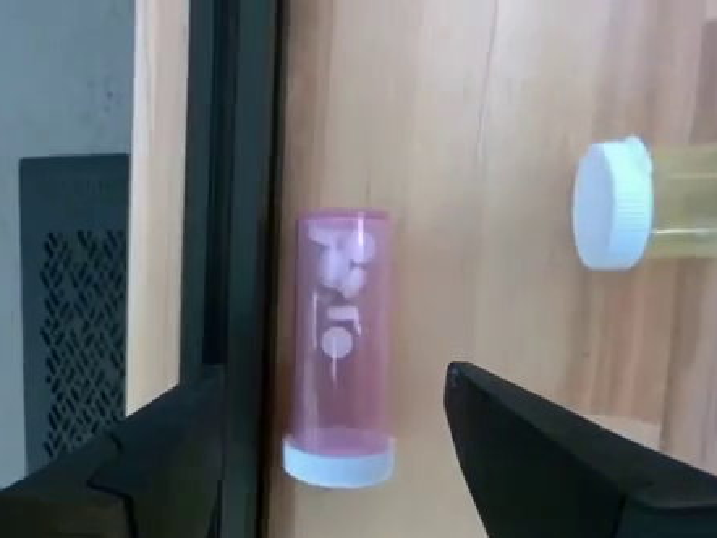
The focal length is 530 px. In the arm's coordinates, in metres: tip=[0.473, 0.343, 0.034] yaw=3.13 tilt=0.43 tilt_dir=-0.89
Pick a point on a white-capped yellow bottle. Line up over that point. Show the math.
White-capped yellow bottle: pixel (693, 201)
Spot straight below the gripper: (358, 366)
Gap right in the image ≈ 0.077 m
Gap up in the image ≈ 0.040 m
Image right, in the arm's axes = (cos(yaw), sin(yaw)) = (cos(3.13), sin(3.13)) = (-1.000, 0.012)
Image up, in the arm's axes = (-sin(yaw), cos(yaw)) = (-0.012, -1.000)
Move = gap right × image right + gap up × image up = 0.077 × (-1.000, 0.012) + 0.040 × (-0.012, -1.000) = (-0.077, -0.039) m
New position = tip + move = (0.473, 0.343) + (-0.077, -0.039) = (0.396, 0.304) m
Length of the move = √((-0.077)² + (-0.039)²) = 0.086 m
Lined up before the move (within 0.02 m)? 0.086 ≥ 0.02, so no
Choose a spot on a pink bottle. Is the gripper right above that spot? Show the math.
Pink bottle: pixel (337, 448)
Spot straight below the gripper: (358, 366)
Gap right in the image ≈ -0.004 m
Gap up in the image ≈ -0.020 m
Image right, in the arm's axes = (cos(yaw), sin(yaw)) = (cos(3.13), sin(3.13)) = (-1.000, 0.012)
Image up, in the arm's axes = (-sin(yaw), cos(yaw)) = (-0.012, -1.000)
Move = gap right × image right + gap up × image up = -0.004 × (-1.000, 0.012) + (-0.020) × (-0.012, -1.000) = (0.004, 0.020) m
New position = tip + move = (0.473, 0.343) + (0.004, 0.020) = (0.477, 0.363) m
Length of the move = √(0.004² + 0.020²) = 0.02040 m
Lined up (within 0.02 m)? 0.02040 ≥ 0.02, so no
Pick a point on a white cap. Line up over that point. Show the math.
White cap: pixel (614, 196)
Spot straight below the gripper: (358, 366)
Gap right in the image ≈ 0.055 m
Gap up in the image ≈ 0.039 m
Image right, in the arm's axes = (cos(yaw), sin(yaw)) = (cos(3.13), sin(3.13)) = (-1.000, 0.012)
Image up, in the arm's axes = (-sin(yaw), cos(yaw)) = (-0.012, -1.000)
Move = gap right × image right + gap up × image up = 0.055 × (-1.000, 0.012) + 0.039 × (-0.012, -1.000) = (-0.055, -0.038) m
New position = tip + move = (0.473, 0.343) + (-0.055, -0.038) = (0.418, 0.305) m
Length of the move = √((-0.055)² + (-0.038)²) = 0.067 m
Lined up before the move (within 0.02 m)? 0.067 ≥ 0.02, so no
